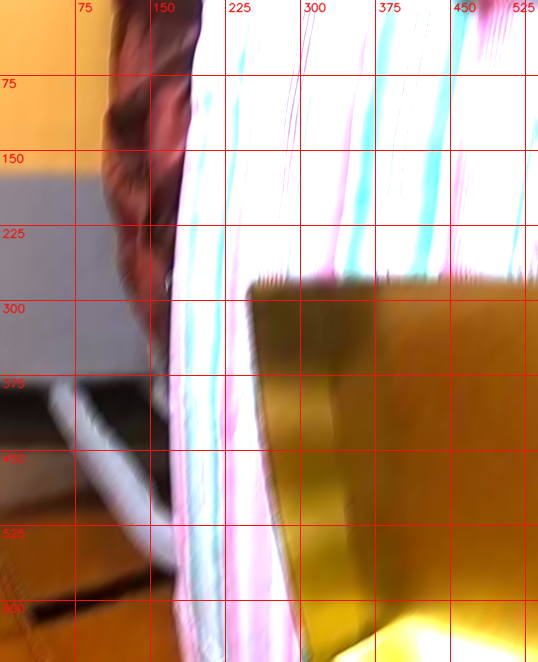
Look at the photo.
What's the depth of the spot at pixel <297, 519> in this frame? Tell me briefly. Estimated at 37.0 cm.
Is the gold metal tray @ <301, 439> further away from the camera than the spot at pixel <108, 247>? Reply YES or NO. NO
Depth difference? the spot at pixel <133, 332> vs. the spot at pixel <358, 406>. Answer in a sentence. The spot at pixel <133, 332> sits 74.2 cm further back.
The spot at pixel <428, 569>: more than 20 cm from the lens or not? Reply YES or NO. YES
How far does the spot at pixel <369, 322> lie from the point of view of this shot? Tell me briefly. About 33.5 cm.
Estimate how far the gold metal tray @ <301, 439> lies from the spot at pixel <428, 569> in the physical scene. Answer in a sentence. The distance is about 10.7 cm.
